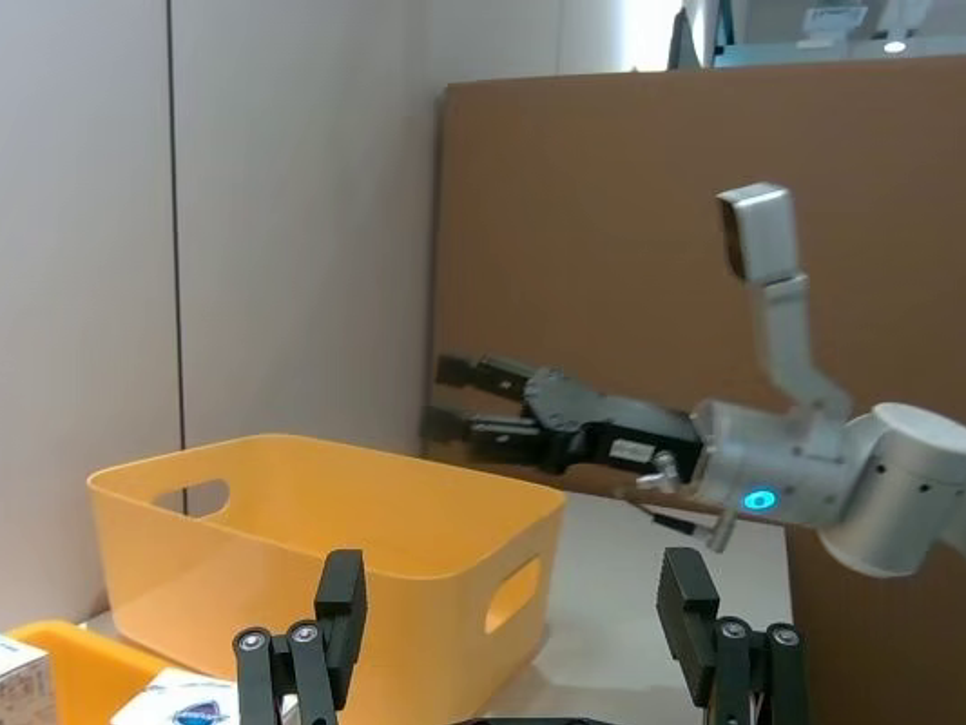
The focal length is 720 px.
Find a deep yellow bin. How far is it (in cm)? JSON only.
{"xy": [457, 542], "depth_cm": 57.7}
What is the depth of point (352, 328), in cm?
82.1
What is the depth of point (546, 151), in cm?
85.8
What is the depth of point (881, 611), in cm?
76.3
